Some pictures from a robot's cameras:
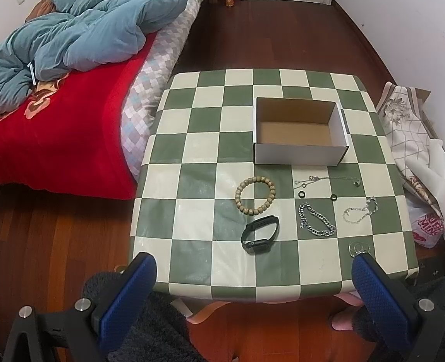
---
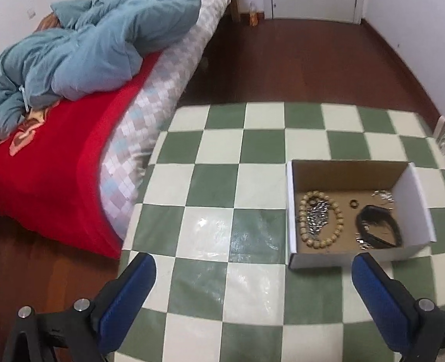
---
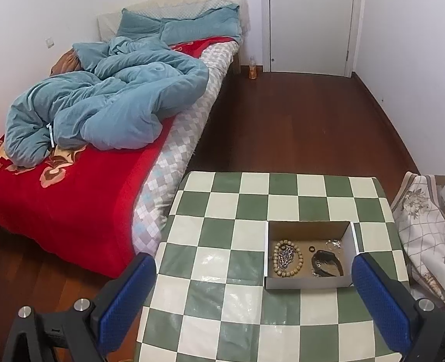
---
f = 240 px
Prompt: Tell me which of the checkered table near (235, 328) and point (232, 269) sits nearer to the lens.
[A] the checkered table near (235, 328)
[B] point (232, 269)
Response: [A]

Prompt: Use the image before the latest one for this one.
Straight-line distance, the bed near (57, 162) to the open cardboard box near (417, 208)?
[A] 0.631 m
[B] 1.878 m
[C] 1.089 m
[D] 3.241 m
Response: [A]

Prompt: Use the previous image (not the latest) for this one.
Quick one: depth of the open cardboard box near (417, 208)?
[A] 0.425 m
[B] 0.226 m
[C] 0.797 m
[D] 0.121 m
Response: [B]

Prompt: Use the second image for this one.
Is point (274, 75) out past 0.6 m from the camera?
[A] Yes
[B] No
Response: [A]

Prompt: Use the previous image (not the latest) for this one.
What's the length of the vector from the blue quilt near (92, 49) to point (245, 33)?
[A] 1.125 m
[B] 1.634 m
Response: [B]

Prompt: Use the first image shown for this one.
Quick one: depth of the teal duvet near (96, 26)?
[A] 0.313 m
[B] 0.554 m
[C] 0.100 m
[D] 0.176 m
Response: [B]

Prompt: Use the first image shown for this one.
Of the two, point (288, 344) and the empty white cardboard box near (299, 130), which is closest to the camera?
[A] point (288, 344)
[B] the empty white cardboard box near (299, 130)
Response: [B]

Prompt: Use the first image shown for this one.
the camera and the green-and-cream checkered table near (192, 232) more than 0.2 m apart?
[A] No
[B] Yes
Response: [B]

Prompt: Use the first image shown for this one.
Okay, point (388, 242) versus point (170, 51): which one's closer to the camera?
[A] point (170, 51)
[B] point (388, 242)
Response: [B]

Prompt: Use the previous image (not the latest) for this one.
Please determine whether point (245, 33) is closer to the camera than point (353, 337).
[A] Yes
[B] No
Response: [B]

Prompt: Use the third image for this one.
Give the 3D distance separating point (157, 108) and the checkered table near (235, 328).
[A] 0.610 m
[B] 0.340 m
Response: [A]

